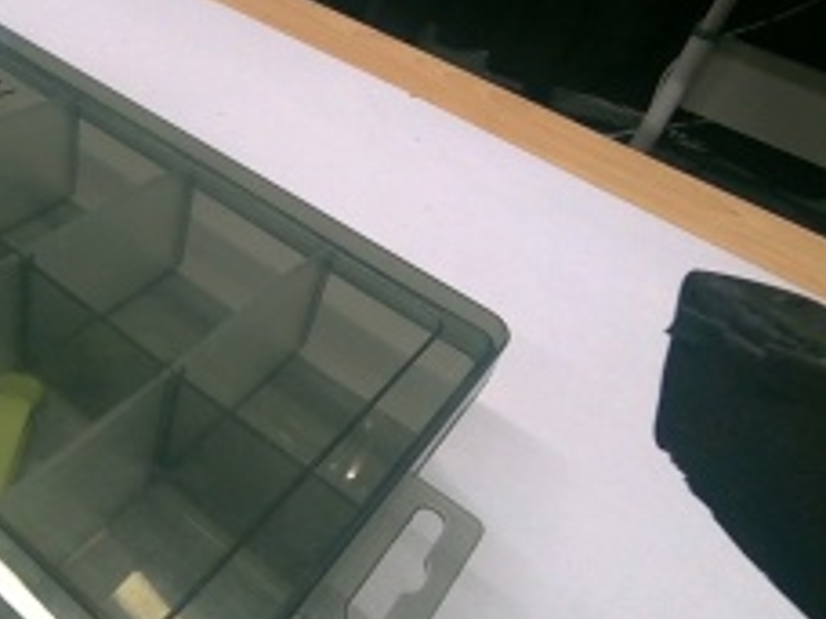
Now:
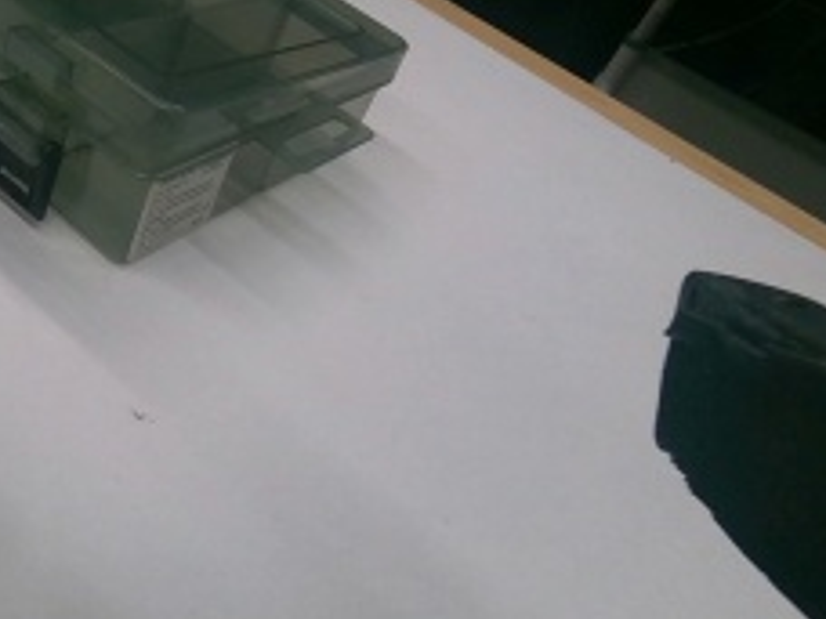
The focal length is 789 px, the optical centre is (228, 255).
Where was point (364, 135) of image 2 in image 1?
[468, 535]
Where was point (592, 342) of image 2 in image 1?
out of view
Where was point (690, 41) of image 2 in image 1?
[768, 19]
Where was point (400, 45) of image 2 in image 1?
[500, 342]
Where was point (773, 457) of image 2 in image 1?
on the gripper
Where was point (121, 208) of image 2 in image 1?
out of view
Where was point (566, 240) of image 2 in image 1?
hidden
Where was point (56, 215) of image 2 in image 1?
out of view
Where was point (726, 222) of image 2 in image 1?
out of view
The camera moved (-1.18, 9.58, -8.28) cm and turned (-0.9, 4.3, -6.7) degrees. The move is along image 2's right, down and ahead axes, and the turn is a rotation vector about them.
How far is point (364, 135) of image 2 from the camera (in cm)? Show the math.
Same point in image 1: (468, 535)
Lens distortion: small
With the camera's turn undone = (468, 535) rotated by (0.9, -4.3, 6.7) degrees = (371, 538)
Disparity in y = 538 − 135 = 403 px
Pixels from centre = 538 − 255 = 283 px
Depth = (focal length × move down − pixels from centre × move ahead) / disparity = (789 × 9.58 − 283 × (-8.28)) / 403 = (7558.62 − (-2343.24)) / 403 = 9901.86 / 403 = 24.6 cm
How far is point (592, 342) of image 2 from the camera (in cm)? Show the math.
Same point in image 1: out of view, so can't triangulate
Depth by eye ≈ 25.9 cm
